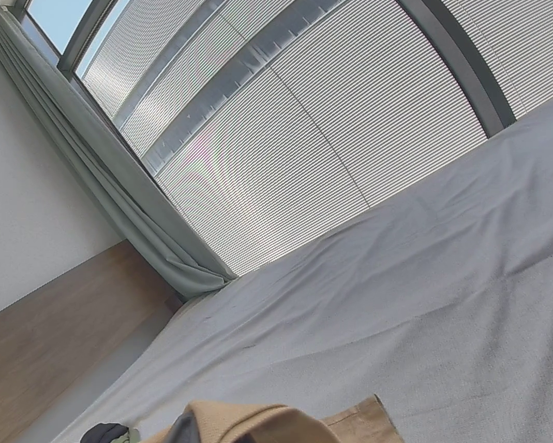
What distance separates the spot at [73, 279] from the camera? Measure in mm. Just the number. 909
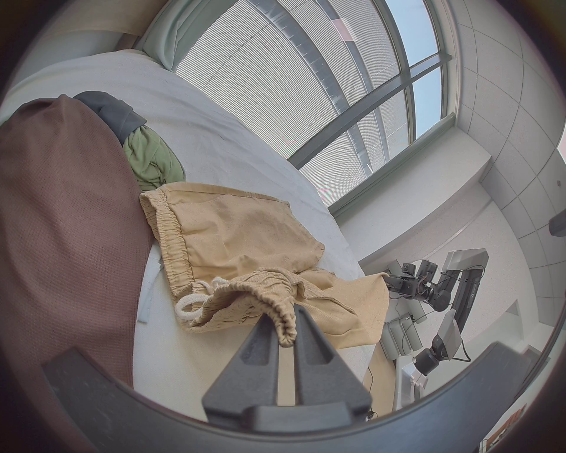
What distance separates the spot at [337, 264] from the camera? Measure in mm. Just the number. 630
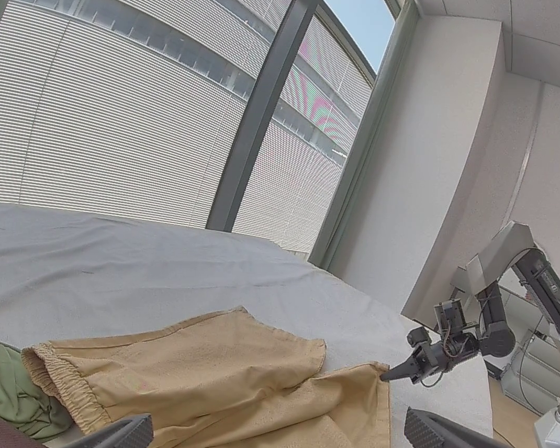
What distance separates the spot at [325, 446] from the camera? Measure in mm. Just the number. 273
